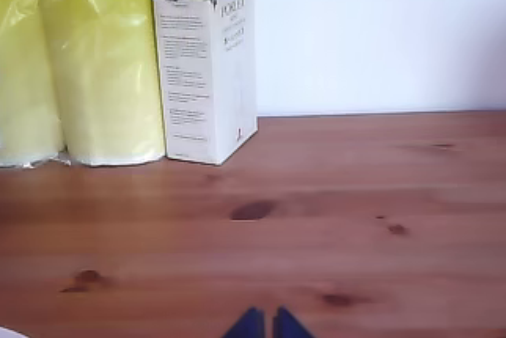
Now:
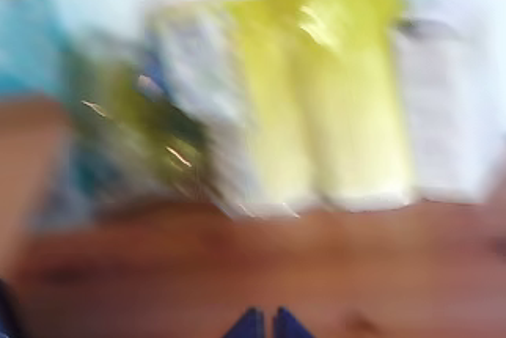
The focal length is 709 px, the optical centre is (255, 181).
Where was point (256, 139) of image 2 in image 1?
out of view
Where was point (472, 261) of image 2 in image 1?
[209, 222]
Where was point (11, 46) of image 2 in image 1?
out of view
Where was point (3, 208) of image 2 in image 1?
out of view
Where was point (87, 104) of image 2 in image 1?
out of view
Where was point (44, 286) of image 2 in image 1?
out of view
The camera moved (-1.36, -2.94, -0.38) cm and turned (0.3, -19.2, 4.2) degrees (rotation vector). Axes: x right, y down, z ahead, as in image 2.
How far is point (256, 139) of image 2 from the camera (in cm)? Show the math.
In image 1: out of view, so can't triangulate
Depth by eye ≈ 64.7 cm
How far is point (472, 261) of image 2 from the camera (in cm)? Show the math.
In image 1: (209, 222)
Lens distortion: small
Without the rotation = (209, 222) rotated by (-0.3, 19.2, -4.2) degrees = (455, 222)
Shift in y = 222 − 261 = -39 px
Pixels from centre = 222 − 181 = 41 px
Depth = (focal length × move down − pixels from centre × move ahead) ÷ shift = (709 × (-2.94) − 41 × (-0.38)) ÷ (-39) = (-2084.46 − (-15.58)) ÷ (-39) = -2068.88 ÷ (-39) = 53.0 cm
